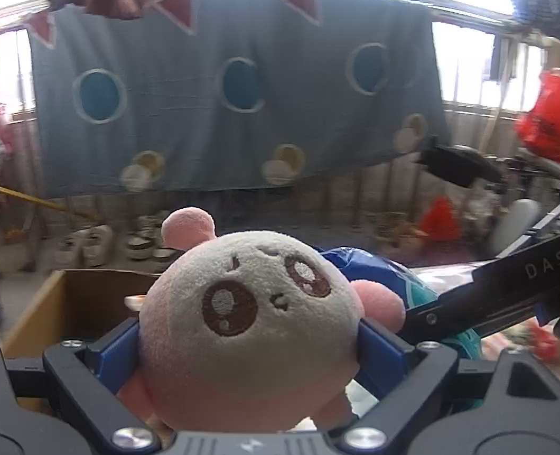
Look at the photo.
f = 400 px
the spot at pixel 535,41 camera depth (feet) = 4.7
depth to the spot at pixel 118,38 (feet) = 4.2
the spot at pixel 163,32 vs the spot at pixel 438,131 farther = spot at pixel 438,131
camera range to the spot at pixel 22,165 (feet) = 4.9
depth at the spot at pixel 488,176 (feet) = 4.0
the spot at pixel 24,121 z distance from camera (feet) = 4.6
